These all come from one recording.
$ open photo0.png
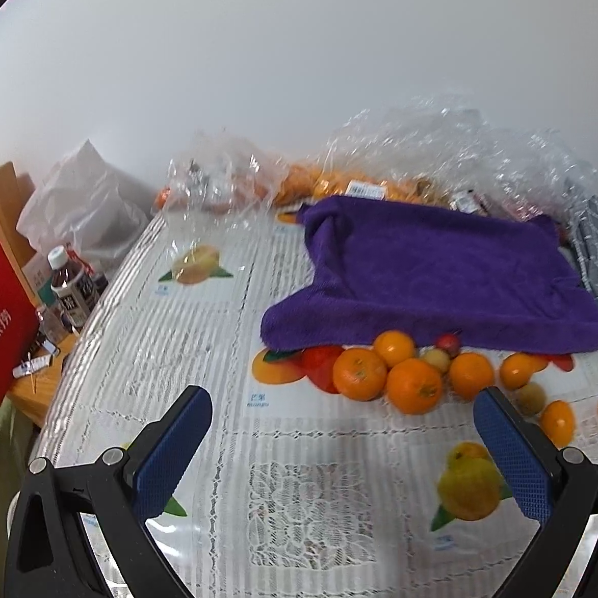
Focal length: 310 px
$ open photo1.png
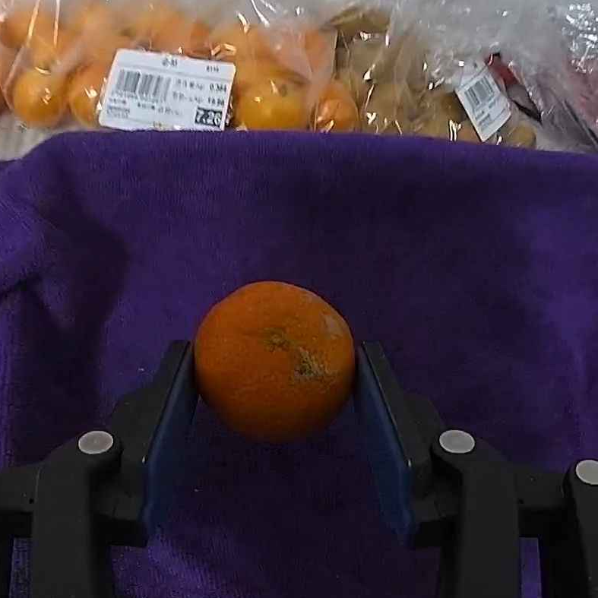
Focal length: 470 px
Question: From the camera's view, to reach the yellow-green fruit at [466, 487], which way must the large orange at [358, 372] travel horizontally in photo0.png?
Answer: Right.

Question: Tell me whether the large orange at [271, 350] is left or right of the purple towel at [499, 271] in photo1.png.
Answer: Left.

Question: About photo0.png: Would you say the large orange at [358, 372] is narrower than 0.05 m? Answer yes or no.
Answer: Yes.

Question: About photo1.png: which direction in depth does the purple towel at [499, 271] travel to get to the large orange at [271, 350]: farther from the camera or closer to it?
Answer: Closer.

